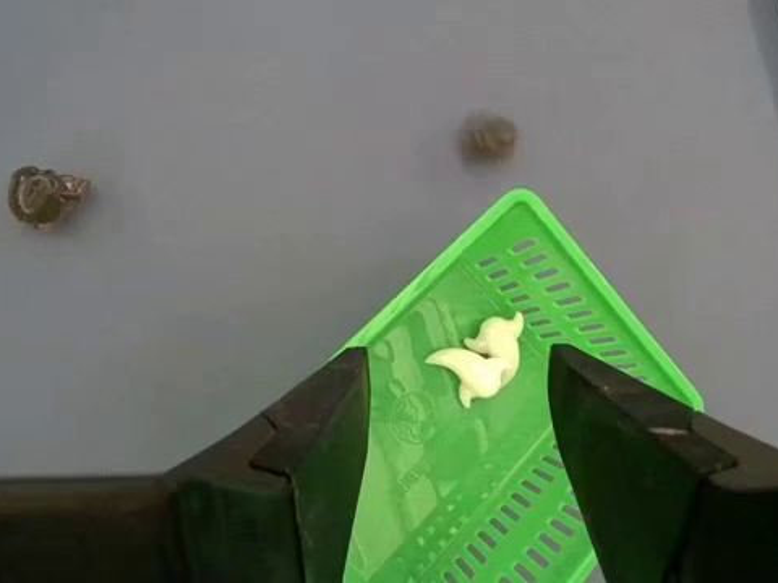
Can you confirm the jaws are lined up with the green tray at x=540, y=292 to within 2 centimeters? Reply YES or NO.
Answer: NO
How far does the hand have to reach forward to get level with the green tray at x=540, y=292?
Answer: 98 millimeters
